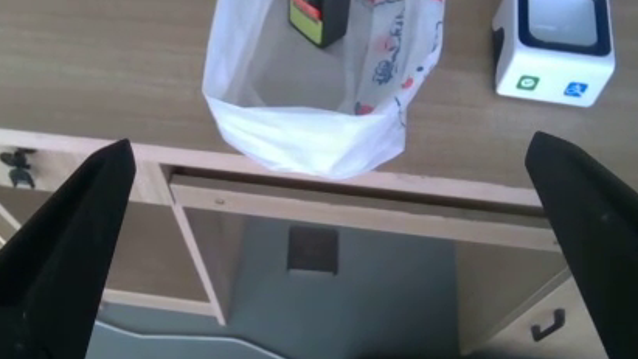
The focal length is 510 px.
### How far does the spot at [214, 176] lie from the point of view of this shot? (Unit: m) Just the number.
0.548

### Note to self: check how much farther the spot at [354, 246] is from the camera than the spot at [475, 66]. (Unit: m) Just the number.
0.632

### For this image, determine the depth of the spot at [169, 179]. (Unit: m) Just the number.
0.534

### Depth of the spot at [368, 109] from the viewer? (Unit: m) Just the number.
0.469

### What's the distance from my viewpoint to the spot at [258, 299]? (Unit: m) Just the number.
1.081

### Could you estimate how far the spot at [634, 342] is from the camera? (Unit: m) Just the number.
0.096

